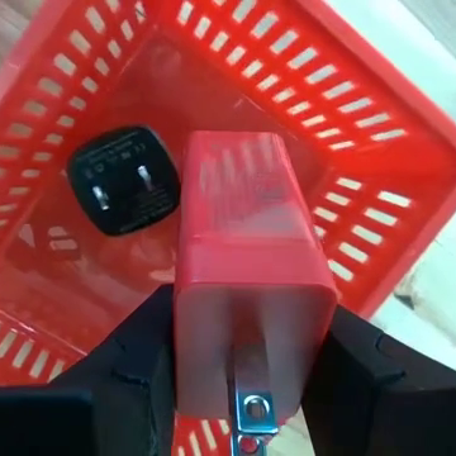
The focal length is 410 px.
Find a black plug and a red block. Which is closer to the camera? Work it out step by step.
Black plug: at (124, 188), depth ≈ 12.5 cm
Red block: at (247, 253), depth ≈ 6.9 cm
Comparison: 6.9 < 12.5
Closer to the camera: red block
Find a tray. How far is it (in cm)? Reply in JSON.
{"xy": [394, 127], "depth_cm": 11.2}
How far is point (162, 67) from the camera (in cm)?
14.5
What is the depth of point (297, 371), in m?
0.080
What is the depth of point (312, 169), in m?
0.157
